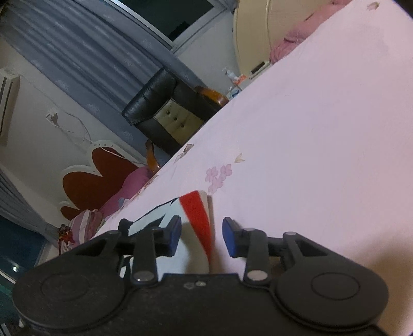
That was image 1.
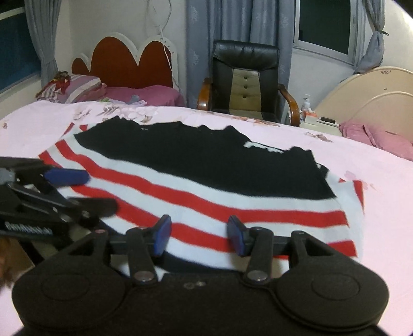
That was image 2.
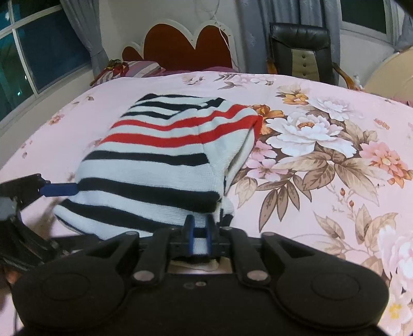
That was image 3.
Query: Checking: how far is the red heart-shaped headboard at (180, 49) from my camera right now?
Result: 158.9 cm
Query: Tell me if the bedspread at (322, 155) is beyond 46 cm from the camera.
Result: No
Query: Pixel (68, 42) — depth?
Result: 134.5 cm
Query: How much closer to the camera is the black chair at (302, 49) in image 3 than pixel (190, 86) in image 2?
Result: 44.7 cm
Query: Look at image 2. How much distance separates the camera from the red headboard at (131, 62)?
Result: 146.5 cm
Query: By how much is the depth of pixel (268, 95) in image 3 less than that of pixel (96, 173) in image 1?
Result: 130.4 cm
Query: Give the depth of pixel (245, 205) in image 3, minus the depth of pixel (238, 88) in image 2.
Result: -94.7 cm
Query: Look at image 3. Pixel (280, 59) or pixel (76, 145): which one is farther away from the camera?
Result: Pixel (280, 59)
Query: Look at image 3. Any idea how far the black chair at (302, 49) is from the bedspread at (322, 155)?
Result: 124.4 cm
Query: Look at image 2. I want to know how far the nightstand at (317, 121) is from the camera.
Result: 127.2 cm
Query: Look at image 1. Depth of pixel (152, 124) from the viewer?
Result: 125.0 cm
